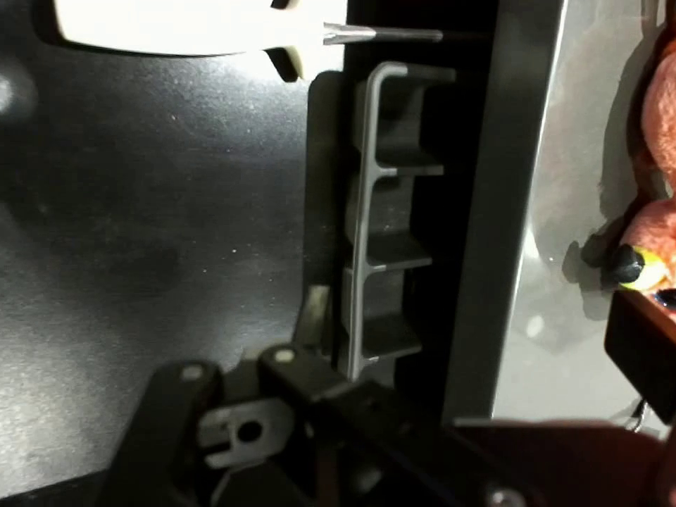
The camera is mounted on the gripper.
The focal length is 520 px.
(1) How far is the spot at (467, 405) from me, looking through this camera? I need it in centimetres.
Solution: 29.1 cm.
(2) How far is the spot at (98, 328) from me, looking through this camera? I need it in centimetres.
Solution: 30.4 cm.
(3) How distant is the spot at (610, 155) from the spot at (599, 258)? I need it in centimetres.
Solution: 5.9 cm.
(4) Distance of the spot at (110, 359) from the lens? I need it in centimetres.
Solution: 31.4 cm.
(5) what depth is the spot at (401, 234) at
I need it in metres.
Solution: 0.352 m.
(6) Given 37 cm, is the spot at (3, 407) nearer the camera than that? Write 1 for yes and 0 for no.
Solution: 1
